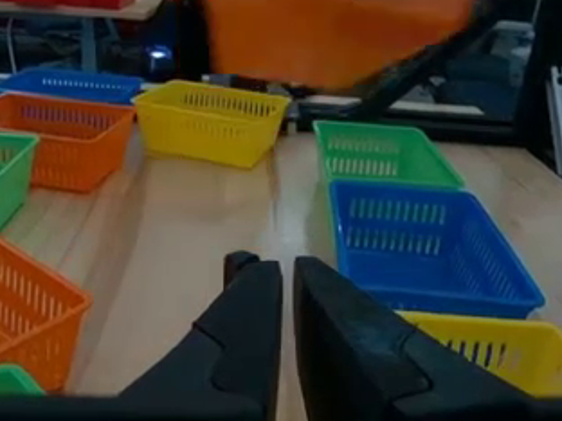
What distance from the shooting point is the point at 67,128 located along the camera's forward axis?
0.635 metres

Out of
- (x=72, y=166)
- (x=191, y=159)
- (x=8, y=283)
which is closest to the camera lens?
(x=8, y=283)

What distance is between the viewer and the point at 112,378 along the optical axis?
13.09 inches

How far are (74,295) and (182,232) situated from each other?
0.610 ft

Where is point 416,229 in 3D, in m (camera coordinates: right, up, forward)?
(0.110, -0.015, 0.487)

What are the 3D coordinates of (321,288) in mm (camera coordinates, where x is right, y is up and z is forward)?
(6, -12, 91)

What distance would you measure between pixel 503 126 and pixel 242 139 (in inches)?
15.15

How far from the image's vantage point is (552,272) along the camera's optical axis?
19.56 inches

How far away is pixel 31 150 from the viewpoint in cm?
49.5

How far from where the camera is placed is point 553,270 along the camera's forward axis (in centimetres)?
50.0

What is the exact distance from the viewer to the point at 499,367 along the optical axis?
33.2cm

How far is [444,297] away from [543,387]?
0.221 ft

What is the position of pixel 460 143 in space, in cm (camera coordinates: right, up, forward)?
(23.7, 9.1, 79.1)

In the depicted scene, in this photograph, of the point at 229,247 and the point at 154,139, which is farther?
the point at 154,139

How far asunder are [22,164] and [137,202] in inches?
4.24

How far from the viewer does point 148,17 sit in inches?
79.06

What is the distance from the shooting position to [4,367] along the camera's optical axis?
0.807 feet

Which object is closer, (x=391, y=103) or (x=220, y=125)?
(x=220, y=125)

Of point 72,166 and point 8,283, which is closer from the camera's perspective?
point 8,283

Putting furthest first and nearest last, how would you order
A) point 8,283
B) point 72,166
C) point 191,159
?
point 191,159
point 72,166
point 8,283

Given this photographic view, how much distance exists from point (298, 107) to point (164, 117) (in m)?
0.219

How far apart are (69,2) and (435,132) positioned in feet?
5.405

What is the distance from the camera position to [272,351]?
71mm
